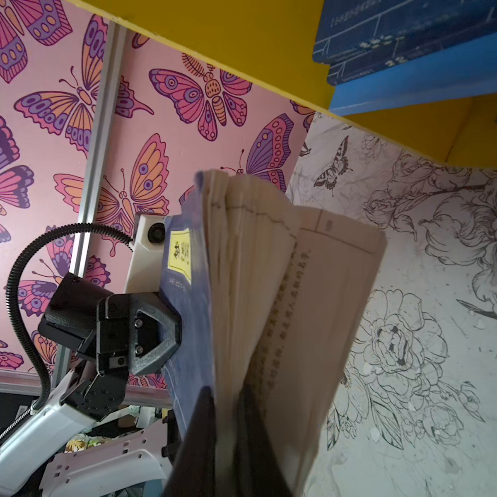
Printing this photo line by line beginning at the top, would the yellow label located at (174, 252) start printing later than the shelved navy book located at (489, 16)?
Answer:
Yes
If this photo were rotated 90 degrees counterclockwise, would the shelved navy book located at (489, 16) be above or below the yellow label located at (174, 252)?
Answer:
Above
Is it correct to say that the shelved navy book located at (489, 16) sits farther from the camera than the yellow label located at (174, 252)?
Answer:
No
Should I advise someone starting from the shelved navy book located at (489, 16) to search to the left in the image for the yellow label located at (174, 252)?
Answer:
Yes
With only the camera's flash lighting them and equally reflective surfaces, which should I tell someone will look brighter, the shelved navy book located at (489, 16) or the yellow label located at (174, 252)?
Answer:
The shelved navy book
